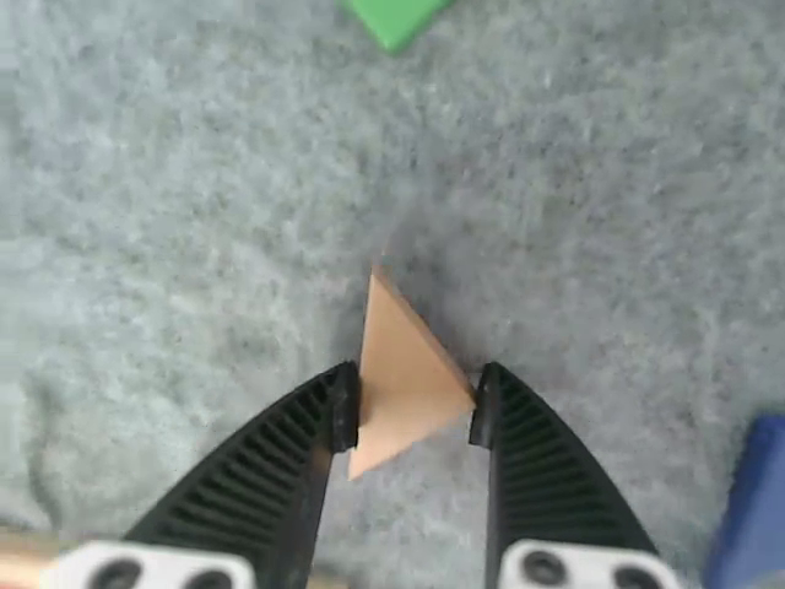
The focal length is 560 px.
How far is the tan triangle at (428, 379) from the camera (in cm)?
11.6
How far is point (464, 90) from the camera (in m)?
0.10
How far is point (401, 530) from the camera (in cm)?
13.9
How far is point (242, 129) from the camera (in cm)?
10.9
